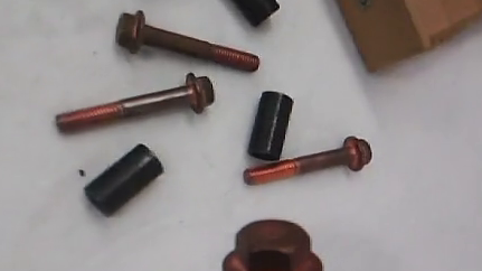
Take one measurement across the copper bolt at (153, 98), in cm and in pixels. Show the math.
True size ≈ 6.7 cm
Edges: (71, 111), (213, 90)
Size in pixels = √((213 - 71)² + (111 - 90)²) = 144 px
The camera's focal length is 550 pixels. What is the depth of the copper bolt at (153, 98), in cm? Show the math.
Depth = focal length × true size / size in pixels = 550 × 6.7 / 144 = 25.6 cm
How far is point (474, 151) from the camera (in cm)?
36.8
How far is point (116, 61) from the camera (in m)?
0.269
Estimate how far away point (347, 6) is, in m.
0.316
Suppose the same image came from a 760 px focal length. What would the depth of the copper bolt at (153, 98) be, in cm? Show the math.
Depth = focal length × true size / size in pixels = 760 × 6.7 / 144 = 35.4 cm
